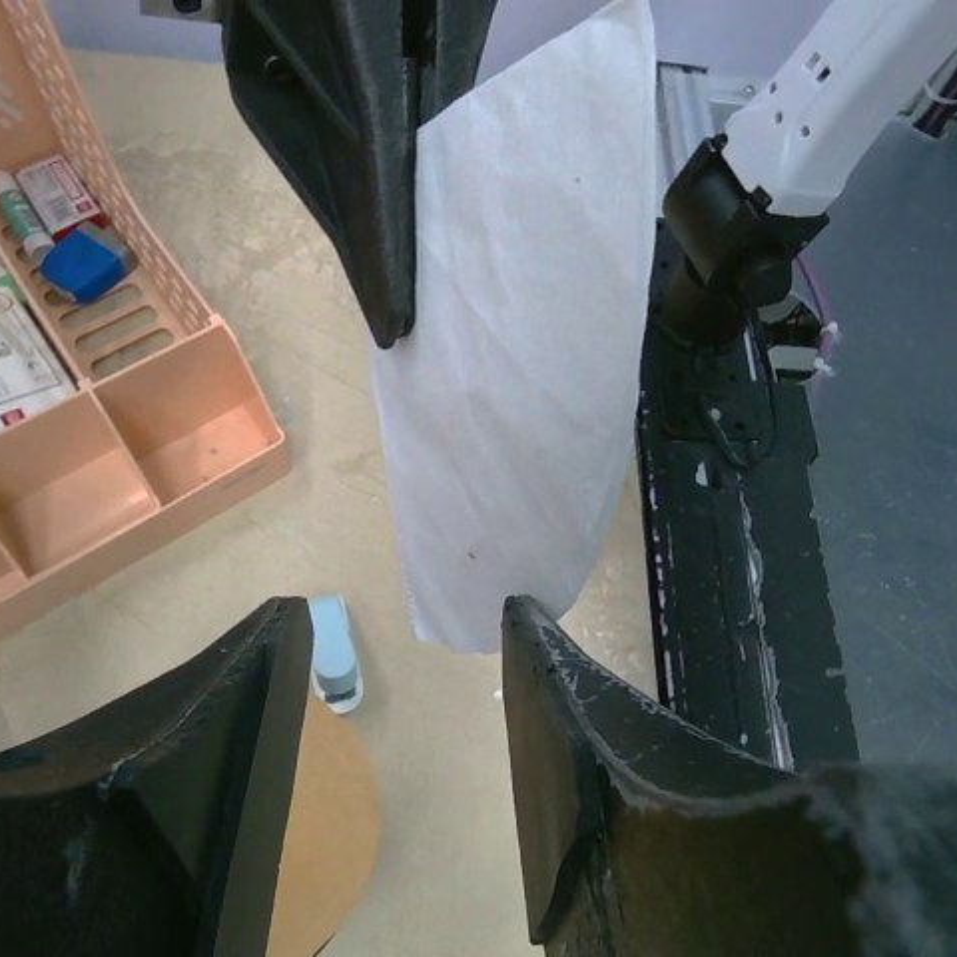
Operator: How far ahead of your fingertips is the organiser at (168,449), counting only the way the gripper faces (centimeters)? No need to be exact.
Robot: Estimated 27 centimeters.
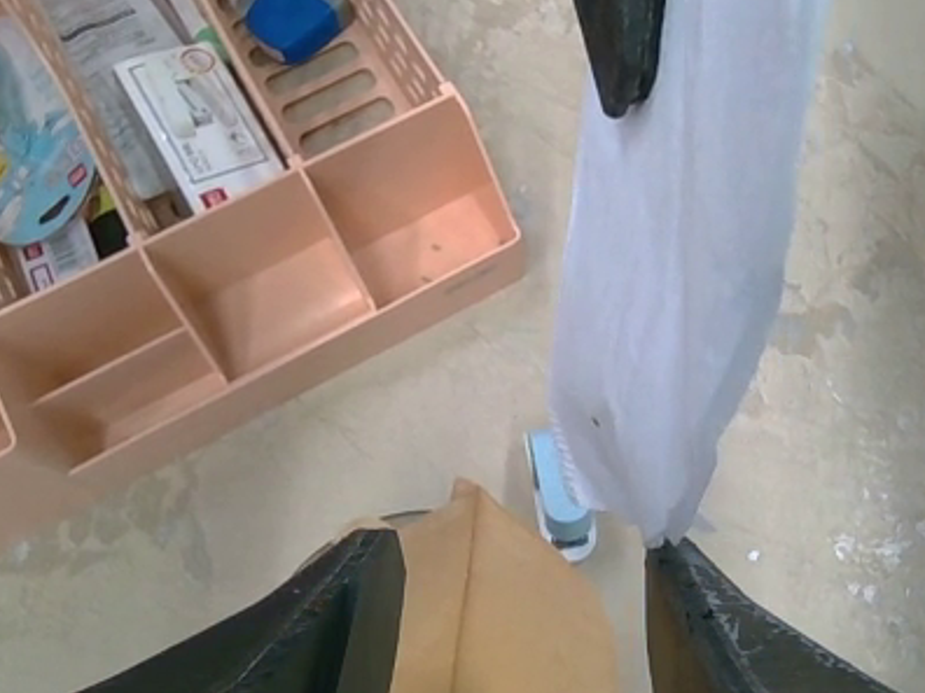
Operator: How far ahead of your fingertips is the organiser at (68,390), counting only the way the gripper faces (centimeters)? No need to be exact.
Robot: Estimated 20 centimeters.
